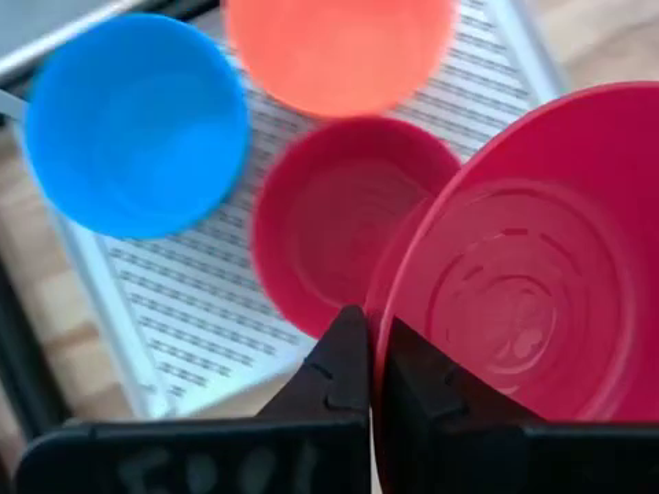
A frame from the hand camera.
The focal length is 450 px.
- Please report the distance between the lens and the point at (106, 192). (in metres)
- around 0.270 m
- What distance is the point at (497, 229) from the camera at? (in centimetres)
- around 13.3 cm
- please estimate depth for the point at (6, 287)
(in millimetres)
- around 281 mm
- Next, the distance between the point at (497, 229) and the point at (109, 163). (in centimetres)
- around 24.1 cm
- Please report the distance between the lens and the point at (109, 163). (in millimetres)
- around 277 mm
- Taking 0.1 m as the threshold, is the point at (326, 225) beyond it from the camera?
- yes
